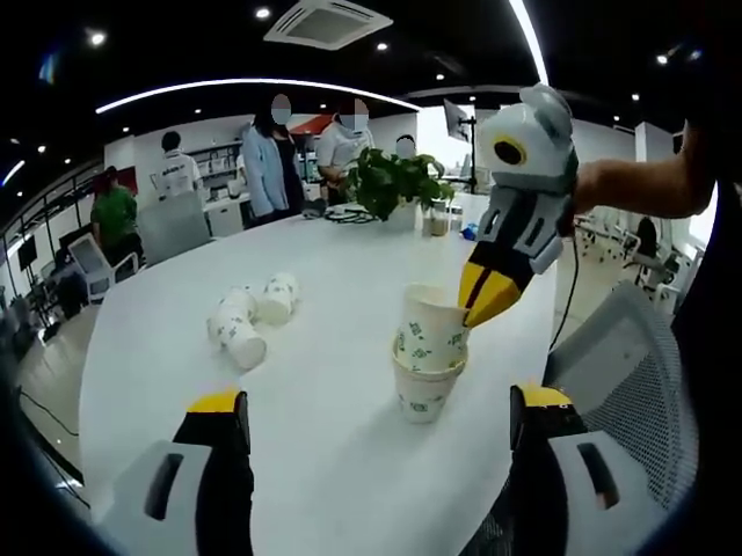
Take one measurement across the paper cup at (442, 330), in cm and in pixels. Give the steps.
True span ≈ 5.6 cm
Opposite edges: (401, 324), (468, 335)
Apparent span = sqrt((468 - 401)^2 + (335 - 324)^2) = 68 px
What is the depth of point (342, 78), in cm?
369.9
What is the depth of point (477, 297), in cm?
18.1
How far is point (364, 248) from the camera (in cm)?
72.8
